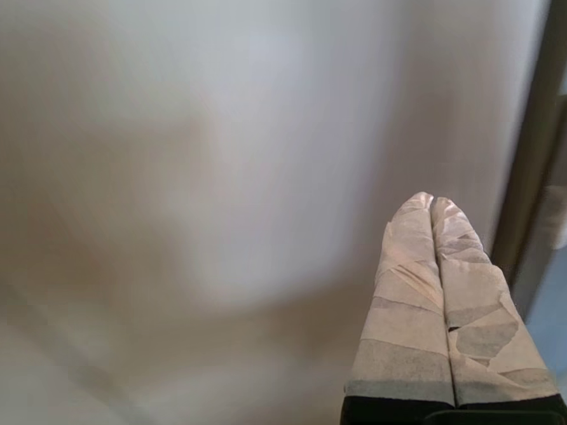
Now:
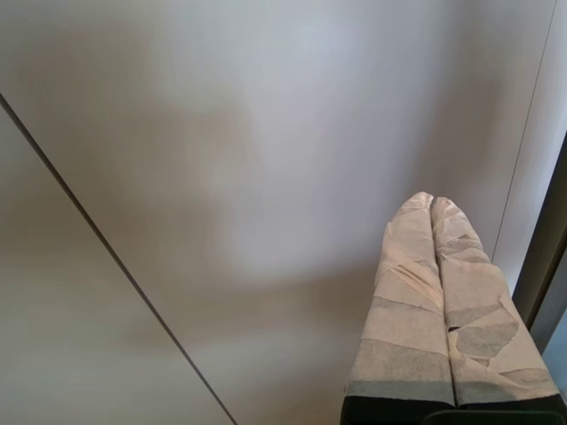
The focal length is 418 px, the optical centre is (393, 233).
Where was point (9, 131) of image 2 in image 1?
out of view
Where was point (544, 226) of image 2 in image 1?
[501, 234]
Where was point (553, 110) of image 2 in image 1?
[498, 120]
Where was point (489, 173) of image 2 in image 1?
[439, 188]
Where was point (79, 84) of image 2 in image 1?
out of view
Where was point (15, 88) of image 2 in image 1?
out of view
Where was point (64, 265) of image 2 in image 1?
out of view
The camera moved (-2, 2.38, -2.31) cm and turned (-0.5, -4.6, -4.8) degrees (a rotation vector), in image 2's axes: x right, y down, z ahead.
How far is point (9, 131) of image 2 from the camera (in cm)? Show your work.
In image 1: out of view, so can't triangulate
Depth by eye ~ 30.4 cm
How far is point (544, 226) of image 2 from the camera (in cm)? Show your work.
In image 1: (501, 234)
Lens distortion: small
Corrected for the turn = (501, 234) rotated by (0.5, 4.6, 4.8) degrees = (537, 241)
Disparity in y = 241 - 226 = 15 px
Pixels from centre = 241 - 233 = 8 px
Depth = (focal length * move down - pixels from centre * move ahead) / disparity = (418 * 2.38 - 8 * (-2.31)) / 15 = (994.84 - (-18.48)) / 15 = 1013.32 / 15 = 67.6 cm
